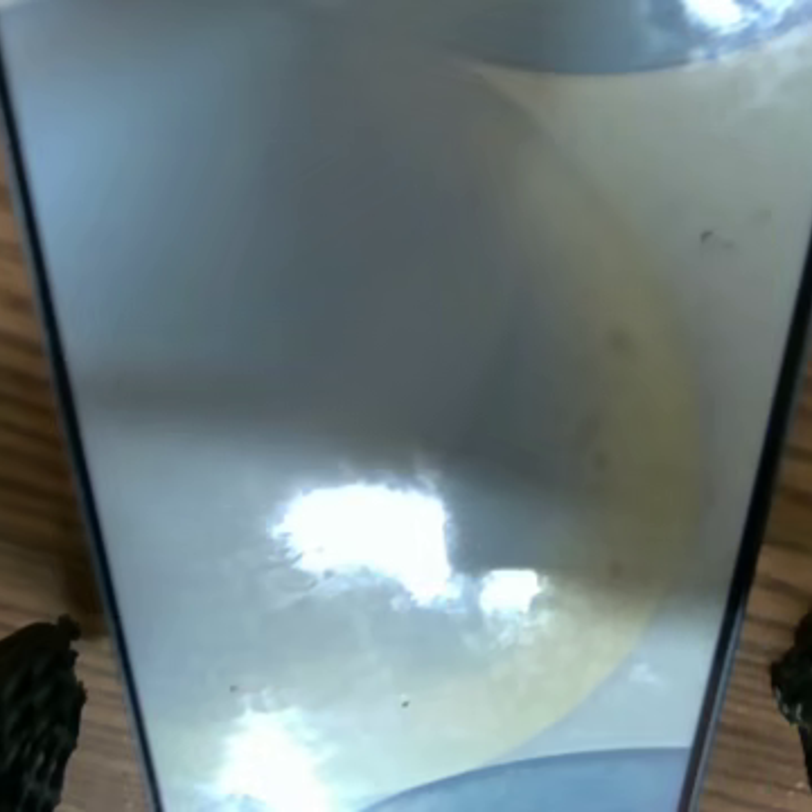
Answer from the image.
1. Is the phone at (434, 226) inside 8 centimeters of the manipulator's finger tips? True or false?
true
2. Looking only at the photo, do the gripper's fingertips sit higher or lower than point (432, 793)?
higher
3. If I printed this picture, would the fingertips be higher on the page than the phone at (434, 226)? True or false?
false
